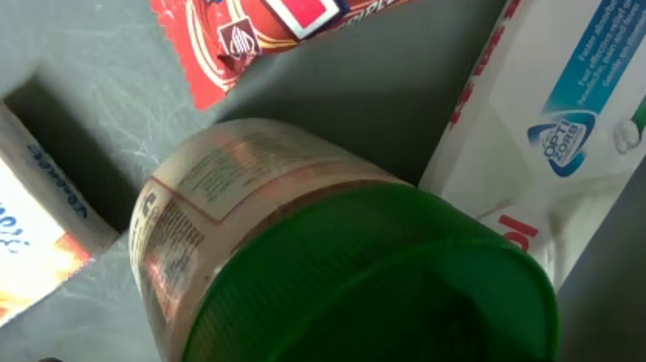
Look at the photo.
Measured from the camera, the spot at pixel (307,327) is 2.6 inches away.
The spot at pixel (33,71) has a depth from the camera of 5.7 inches.
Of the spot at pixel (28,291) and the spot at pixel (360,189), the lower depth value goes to the spot at pixel (360,189).
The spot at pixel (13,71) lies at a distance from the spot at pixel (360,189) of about 4.6 inches.
